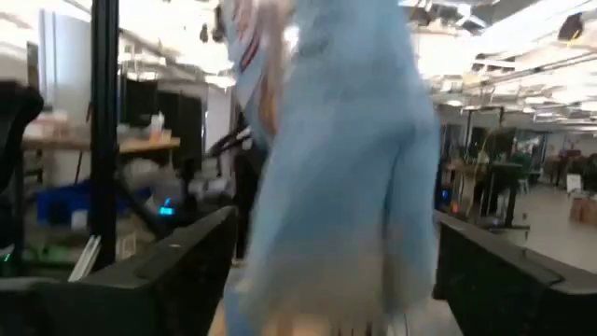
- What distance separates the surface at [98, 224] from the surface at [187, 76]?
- approx 156.2 inches
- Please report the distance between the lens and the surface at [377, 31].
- Close to 3.7 inches.
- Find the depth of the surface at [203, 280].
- It's about 3.3 inches away.
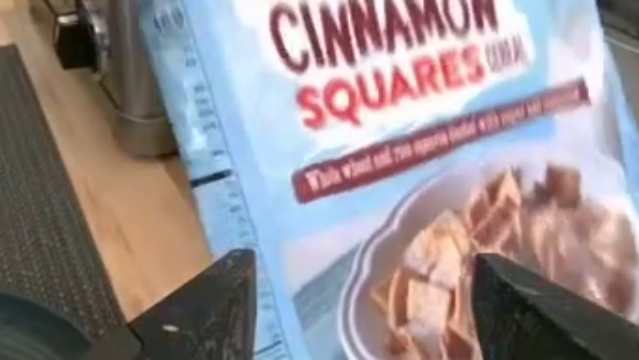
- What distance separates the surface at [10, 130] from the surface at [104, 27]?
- approx 4.5 inches
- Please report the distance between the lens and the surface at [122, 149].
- Close to 16.7 inches.
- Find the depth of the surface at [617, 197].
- It's about 11.0 inches away.
